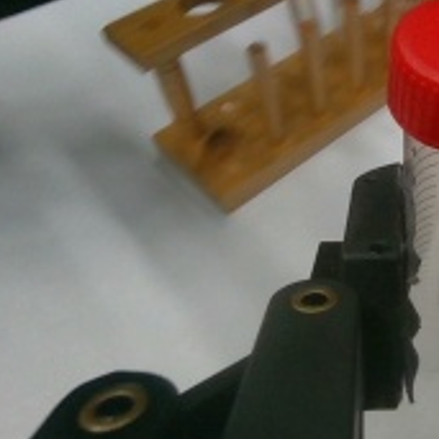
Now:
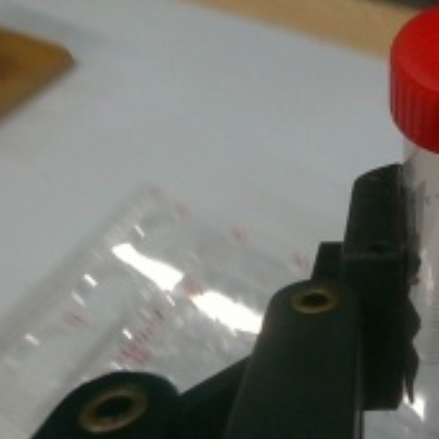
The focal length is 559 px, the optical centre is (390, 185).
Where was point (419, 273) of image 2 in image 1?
on the gripper
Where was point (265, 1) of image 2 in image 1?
out of view
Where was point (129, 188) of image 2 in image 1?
out of view
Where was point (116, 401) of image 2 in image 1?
on the gripper
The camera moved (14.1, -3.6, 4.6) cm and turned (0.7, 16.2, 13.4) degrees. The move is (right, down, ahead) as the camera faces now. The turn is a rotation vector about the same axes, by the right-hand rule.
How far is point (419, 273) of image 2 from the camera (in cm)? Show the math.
Same point in image 1: it moves with the camera, so can't triangulate
Depth by eye ≈ 9.5 cm
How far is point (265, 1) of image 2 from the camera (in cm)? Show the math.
Same point in image 1: out of view, so can't triangulate
Depth by eye ≈ 45.7 cm
